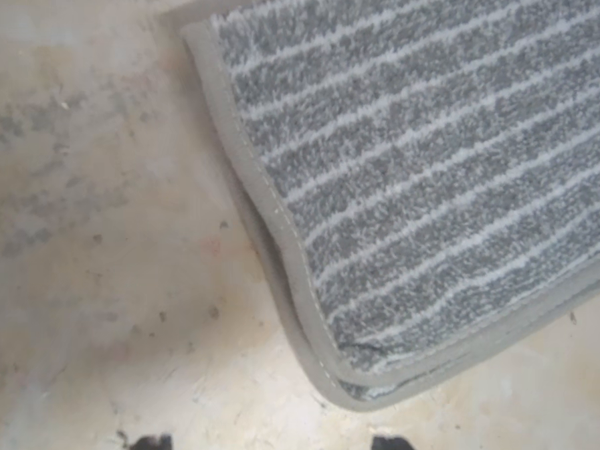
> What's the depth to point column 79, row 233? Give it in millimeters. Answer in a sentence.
From where the picture was taken, point column 79, row 233 is about 123 millimeters away.
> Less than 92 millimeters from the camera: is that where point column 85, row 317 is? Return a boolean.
False
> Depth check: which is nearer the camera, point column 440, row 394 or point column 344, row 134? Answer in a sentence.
From the camera's viewpoint, the closer of point column 440, row 394 and point column 344, row 134 is point column 344, row 134.
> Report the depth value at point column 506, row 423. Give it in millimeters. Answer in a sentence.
The camera sees point column 506, row 423 at a depth of 174 millimeters.
